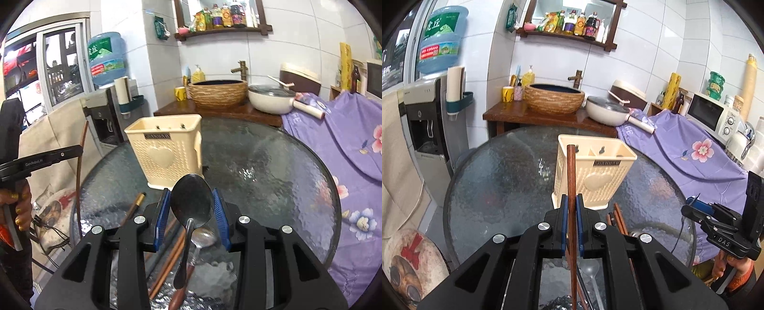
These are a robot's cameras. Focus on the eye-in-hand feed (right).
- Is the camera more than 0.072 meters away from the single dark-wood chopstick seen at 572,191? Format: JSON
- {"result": true}
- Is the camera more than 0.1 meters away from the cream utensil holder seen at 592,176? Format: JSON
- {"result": true}
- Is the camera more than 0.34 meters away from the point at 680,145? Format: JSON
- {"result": true}
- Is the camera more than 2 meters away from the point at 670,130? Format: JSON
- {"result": false}
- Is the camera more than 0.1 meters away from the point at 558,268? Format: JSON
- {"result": true}
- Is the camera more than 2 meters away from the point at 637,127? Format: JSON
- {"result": false}
